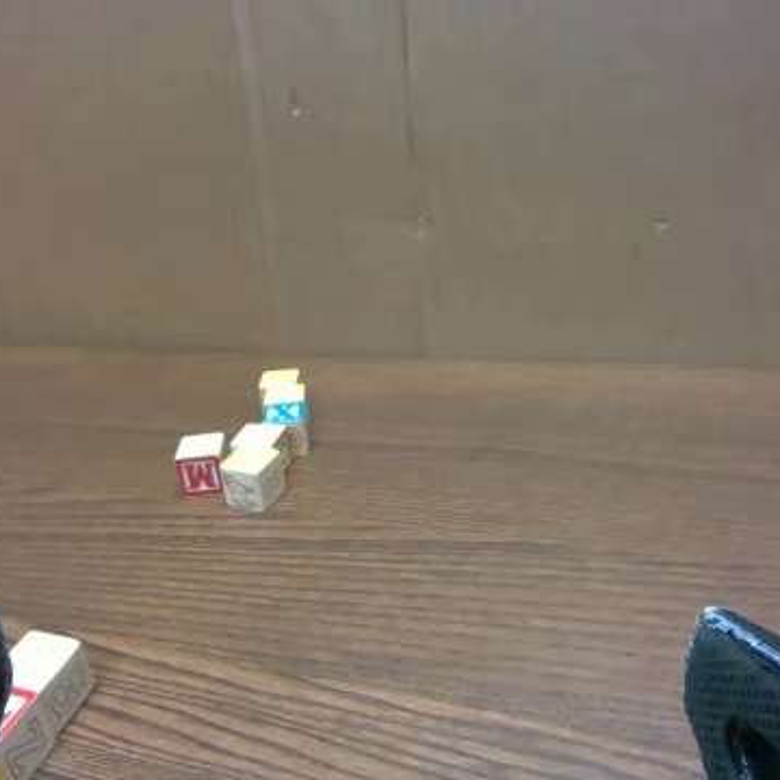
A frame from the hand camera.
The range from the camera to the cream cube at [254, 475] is 44.1 centimetres.
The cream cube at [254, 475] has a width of 3.7 centimetres.
